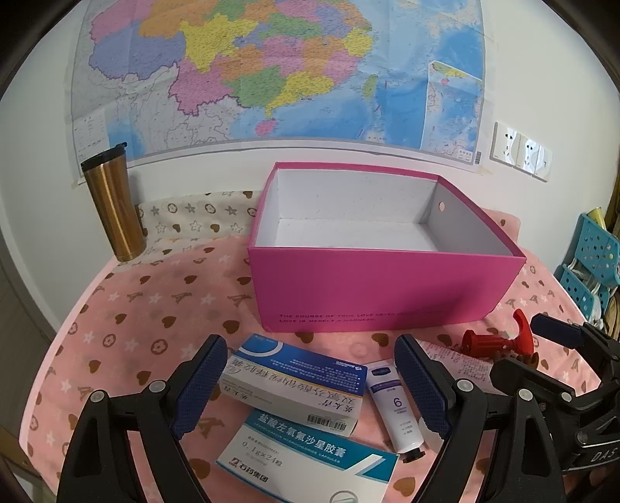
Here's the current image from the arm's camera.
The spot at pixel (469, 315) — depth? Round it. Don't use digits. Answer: Ten inches
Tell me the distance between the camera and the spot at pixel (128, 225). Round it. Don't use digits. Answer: Twelve inches
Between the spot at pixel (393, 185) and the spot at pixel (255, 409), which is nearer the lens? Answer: The spot at pixel (255, 409)
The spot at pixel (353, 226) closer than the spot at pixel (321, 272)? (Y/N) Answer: N
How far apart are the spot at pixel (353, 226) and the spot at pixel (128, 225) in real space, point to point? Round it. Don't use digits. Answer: Sixteen inches
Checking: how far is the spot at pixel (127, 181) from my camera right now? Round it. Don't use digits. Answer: Eleven inches
